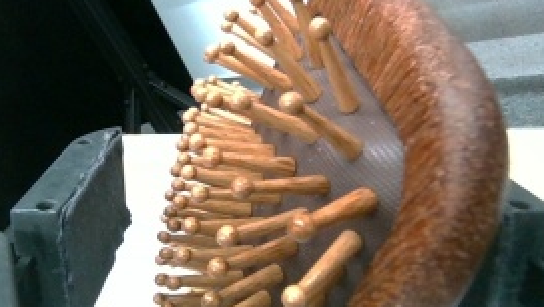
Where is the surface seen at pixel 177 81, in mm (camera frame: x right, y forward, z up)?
(-327, 1472, 250)

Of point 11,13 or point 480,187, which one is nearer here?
point 480,187

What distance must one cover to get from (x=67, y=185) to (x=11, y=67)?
139.2 cm

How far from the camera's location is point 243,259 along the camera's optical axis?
0.09 metres

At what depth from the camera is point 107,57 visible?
4.555 feet

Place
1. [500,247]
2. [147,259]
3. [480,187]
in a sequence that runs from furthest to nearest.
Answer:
1. [147,259]
2. [500,247]
3. [480,187]

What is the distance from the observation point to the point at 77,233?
7.9cm

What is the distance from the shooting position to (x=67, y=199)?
7.7cm

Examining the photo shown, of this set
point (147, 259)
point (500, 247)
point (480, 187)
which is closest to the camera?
point (480, 187)

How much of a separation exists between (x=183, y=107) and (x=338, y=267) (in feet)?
4.75

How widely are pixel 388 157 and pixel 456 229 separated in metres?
0.01

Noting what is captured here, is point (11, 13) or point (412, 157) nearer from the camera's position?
point (412, 157)

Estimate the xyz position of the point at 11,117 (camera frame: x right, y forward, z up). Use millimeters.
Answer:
(-797, 1243, 109)

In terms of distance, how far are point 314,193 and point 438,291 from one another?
0.03 meters

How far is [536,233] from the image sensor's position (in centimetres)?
8.3

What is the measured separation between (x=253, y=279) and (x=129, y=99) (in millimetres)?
1462

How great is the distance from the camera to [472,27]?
4.866 feet

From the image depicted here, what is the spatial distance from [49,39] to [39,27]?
0.05m

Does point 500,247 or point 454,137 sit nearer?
point 454,137

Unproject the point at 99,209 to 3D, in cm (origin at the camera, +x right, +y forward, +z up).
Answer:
(-3.7, 9.1, -1.2)

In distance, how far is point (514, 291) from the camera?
0.09 meters

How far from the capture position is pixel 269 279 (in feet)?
0.29

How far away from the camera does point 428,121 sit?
2.49 inches
